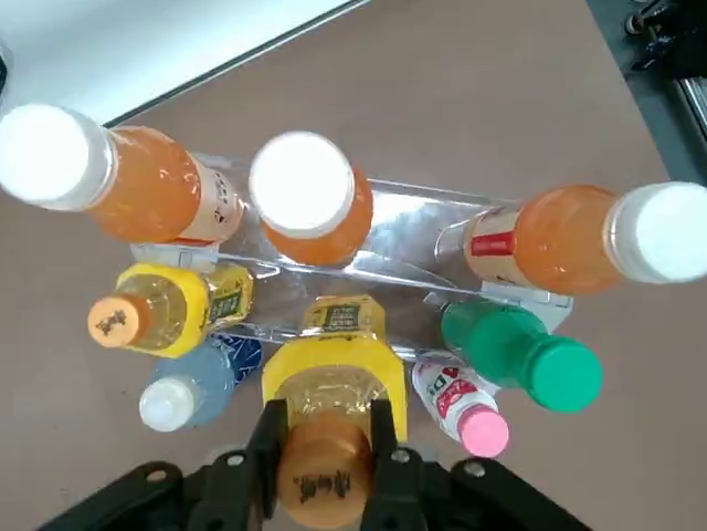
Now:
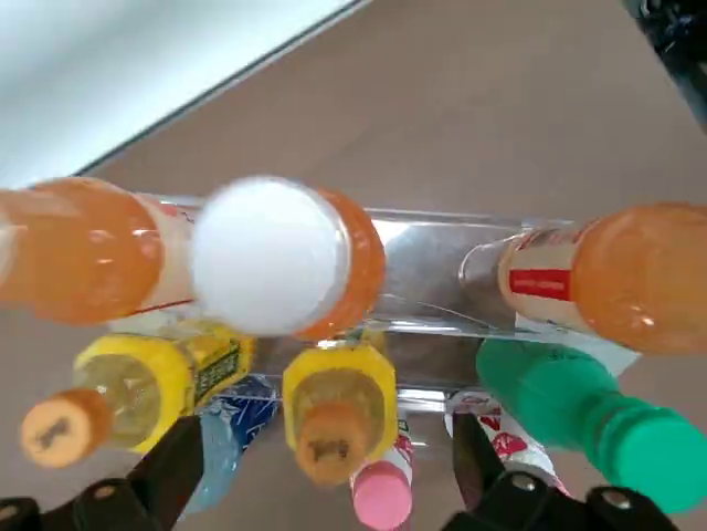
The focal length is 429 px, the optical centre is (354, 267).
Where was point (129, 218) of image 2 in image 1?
[182, 165]
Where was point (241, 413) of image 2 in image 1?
[235, 352]
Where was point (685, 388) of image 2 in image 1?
[618, 362]
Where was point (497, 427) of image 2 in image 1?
[455, 375]
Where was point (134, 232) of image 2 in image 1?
[184, 176]
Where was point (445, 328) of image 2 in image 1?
[420, 282]
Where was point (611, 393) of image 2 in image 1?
[540, 334]
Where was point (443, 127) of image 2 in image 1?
[430, 119]
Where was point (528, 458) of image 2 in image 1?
[477, 397]
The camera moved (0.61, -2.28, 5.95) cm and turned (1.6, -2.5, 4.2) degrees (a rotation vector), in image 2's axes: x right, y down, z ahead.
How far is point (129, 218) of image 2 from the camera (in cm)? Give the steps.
In image 1: (182, 165)
Lens distortion: small
Without the rotation = (182, 165) rotated by (-1.6, 2.5, -4.2) degrees = (198, 191)
Shift in x = 198 − 129 = 69 px
Pixels from centre = 198 − 354 = -156 px
Depth = (focal length × move right − pixels from centre × move ahead) / shift = (429 × 0.61 − (-156) × 5.95) / 69 = (261.69 − (-928.2)) / 69 = 1189.89 / 69 = 17.2 cm
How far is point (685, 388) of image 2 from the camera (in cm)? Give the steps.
In image 1: (618, 362)
Lens distortion: small
Without the rotation = (618, 362) rotated by (-1.6, 2.5, -4.2) degrees = (653, 357)
Shift in x = 653 − 685 = -32 px
Pixels from centre = 653 − 354 = 299 px
Depth = (focal length × move right − pixels from centre × move ahead) / shift = (429 × 0.61 − 299 × 5.95) / (-32) = (261.69 − 1779.05) / (-32) = -1517.36 / (-32) = 47.4 cm
